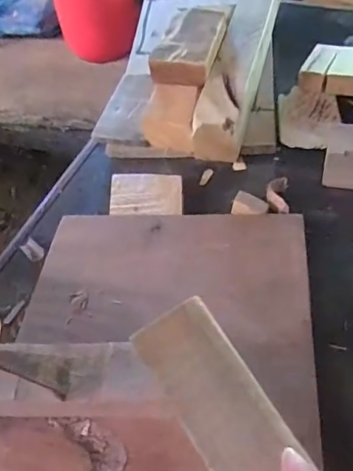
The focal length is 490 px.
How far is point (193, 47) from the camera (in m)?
0.502
